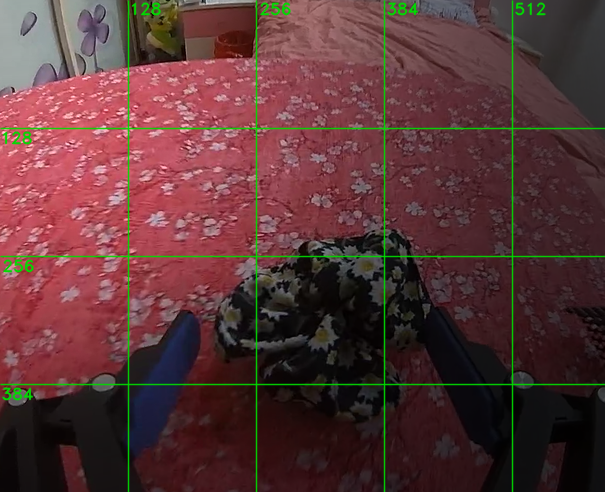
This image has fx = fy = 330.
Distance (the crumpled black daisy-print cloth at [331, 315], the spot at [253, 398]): 4.9 centimeters
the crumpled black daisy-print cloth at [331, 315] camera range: 11.0 centimeters
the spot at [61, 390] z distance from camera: 10.9 centimeters
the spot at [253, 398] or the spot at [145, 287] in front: The spot at [253, 398]
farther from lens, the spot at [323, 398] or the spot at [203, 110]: The spot at [203, 110]
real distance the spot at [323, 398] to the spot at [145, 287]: 9.7 centimeters
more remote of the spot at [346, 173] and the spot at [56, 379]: The spot at [346, 173]
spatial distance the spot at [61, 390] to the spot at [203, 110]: 21.2 centimeters
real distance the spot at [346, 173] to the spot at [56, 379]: 19.7 centimeters
